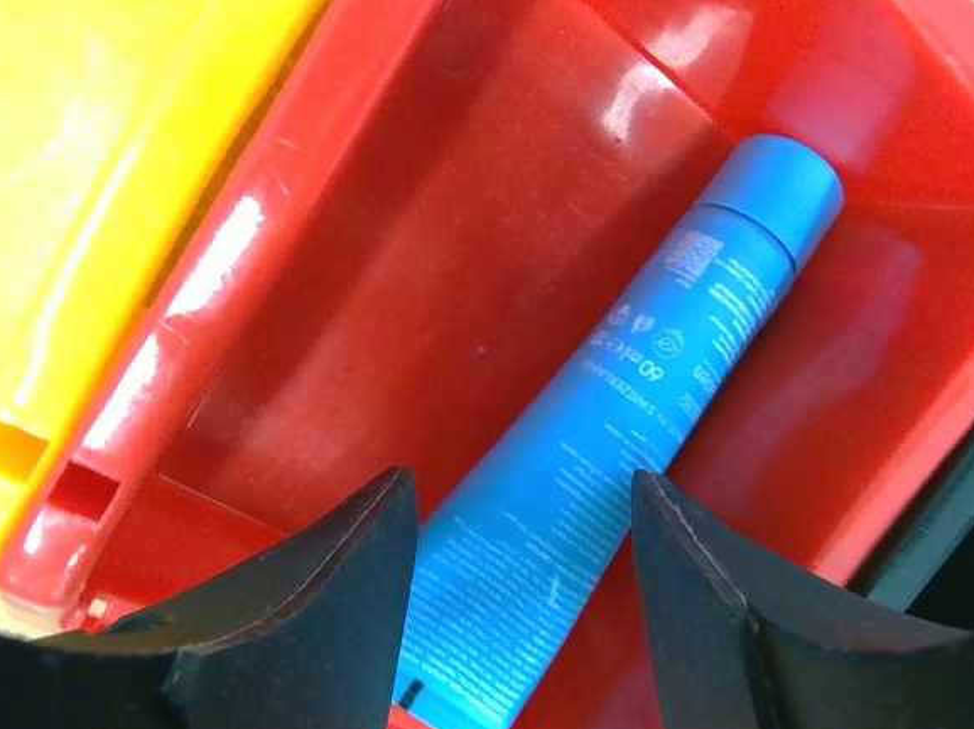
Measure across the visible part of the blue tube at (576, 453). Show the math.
Actual size ≈ 13.7 cm
Edges: (412, 713), (777, 138)
Apparent size = √((777 - 412)² + (713 - 138)²) = 681 px
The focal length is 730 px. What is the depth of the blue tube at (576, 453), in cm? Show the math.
Distance from the camera = focal length × actual size / apparent size = 730 × 13.7 / 681 = 14.7 cm
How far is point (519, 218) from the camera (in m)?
0.17
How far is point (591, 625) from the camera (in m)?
0.16
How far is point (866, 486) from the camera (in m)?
0.12
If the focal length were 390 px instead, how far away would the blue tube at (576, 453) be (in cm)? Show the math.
Distance from the camera = focal length × actual size / apparent size = 390 × 13.7 / 681 = 7.8 cm
